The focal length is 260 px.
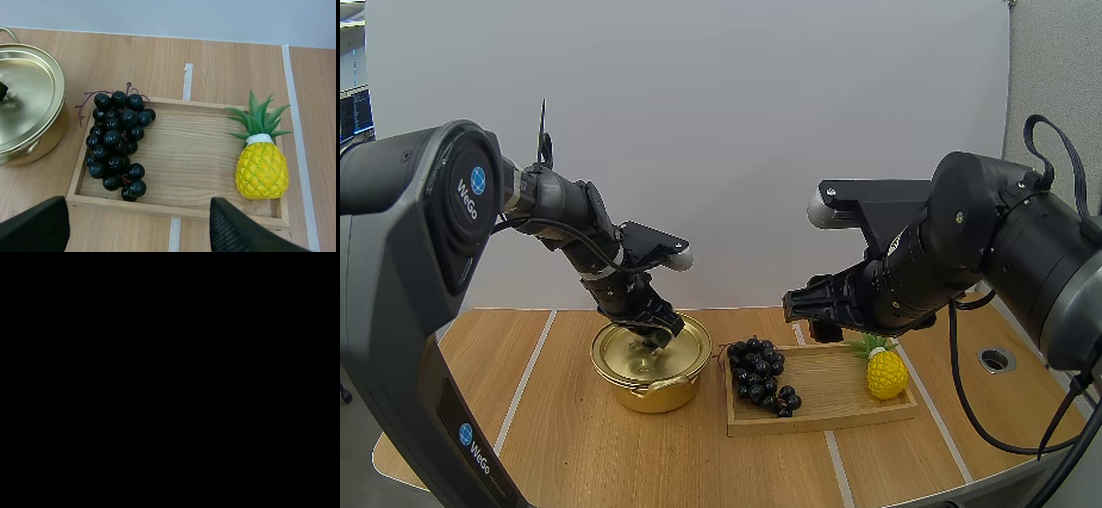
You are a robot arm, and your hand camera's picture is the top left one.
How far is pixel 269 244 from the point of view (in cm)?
7.0

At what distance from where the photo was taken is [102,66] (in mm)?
435

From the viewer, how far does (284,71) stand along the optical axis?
16.75 inches

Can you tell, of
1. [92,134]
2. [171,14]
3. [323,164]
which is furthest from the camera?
[171,14]

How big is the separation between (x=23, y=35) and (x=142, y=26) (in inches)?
8.75

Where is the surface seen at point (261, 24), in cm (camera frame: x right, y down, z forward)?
(15.3, -16.6, 42.3)

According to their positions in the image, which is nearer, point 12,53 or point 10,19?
point 12,53

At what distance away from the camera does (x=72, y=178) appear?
0.338m

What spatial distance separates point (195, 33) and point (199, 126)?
0.607ft

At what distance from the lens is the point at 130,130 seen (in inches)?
12.68

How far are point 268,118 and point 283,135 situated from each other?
7.1 cm

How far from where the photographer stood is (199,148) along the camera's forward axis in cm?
34.8

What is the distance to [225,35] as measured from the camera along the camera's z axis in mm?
450

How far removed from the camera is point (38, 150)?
326 millimetres

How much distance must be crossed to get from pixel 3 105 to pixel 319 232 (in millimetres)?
412

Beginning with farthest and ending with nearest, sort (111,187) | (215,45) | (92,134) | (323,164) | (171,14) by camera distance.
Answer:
1. (215,45)
2. (171,14)
3. (323,164)
4. (92,134)
5. (111,187)

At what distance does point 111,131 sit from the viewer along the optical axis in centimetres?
30.1

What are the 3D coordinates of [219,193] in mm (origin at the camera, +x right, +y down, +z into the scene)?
(64, 86, 318)

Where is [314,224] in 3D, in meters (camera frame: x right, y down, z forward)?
(0.181, 0.121, 0.307)

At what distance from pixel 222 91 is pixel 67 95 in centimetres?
24.5

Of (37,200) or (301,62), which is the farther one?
(301,62)

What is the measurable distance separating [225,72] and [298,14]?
139 millimetres

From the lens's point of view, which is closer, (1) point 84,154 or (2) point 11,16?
(1) point 84,154
